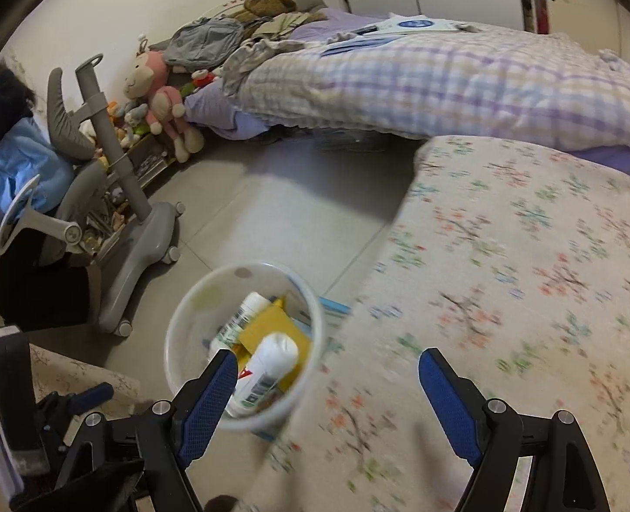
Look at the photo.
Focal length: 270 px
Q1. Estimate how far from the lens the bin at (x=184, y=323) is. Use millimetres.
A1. 286 mm

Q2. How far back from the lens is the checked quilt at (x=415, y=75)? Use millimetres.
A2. 393 mm

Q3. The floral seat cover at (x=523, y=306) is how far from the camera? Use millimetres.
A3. 161 mm

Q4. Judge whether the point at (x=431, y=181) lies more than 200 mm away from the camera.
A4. Yep

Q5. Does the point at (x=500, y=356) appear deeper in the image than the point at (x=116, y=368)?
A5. Nope

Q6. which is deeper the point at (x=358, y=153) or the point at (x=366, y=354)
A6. The point at (x=358, y=153)

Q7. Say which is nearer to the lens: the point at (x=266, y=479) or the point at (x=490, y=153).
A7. The point at (x=266, y=479)

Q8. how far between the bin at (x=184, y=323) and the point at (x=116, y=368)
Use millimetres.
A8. 700 mm

